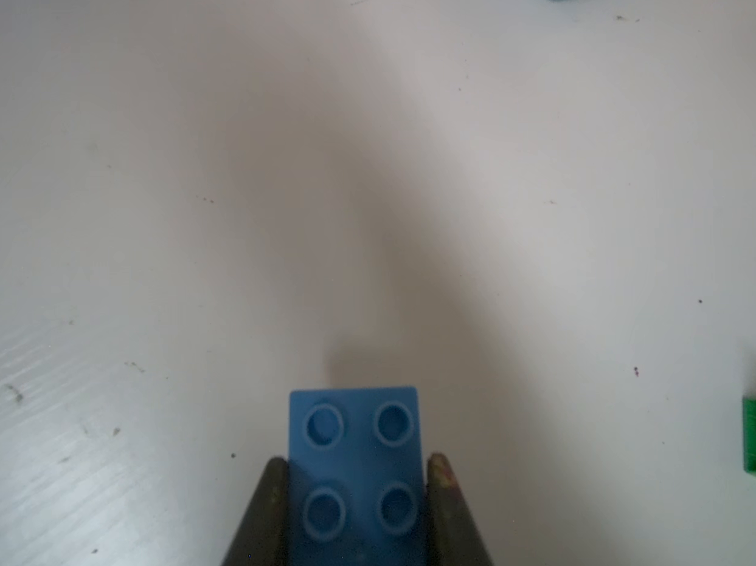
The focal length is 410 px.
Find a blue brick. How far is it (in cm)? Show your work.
Pixel: (357, 465)
Edge pixels: (289, 506), (425, 506)
Size in the image = 425 − 289 = 136 px
Real size ≈ 2.7 cm
Distance from the camera = focal length × real size / size in the image = 410 × 2.7 / 136 = 8.1 cm
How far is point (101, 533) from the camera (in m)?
0.12
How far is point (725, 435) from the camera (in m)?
0.19
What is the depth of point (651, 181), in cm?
22.9
